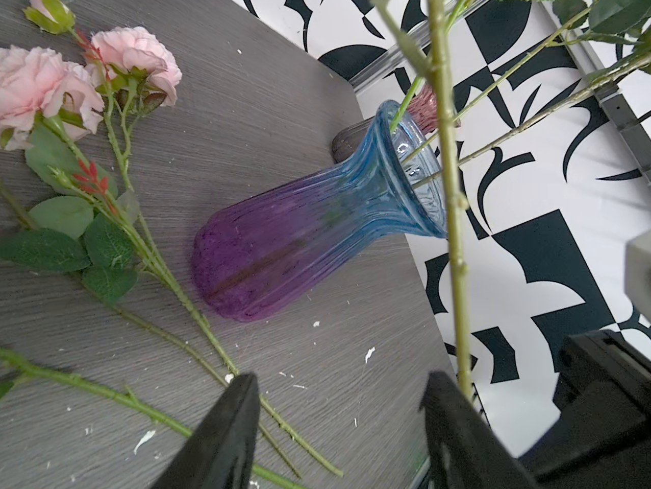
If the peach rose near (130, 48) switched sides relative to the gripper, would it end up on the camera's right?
yes
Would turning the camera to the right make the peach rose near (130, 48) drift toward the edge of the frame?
yes
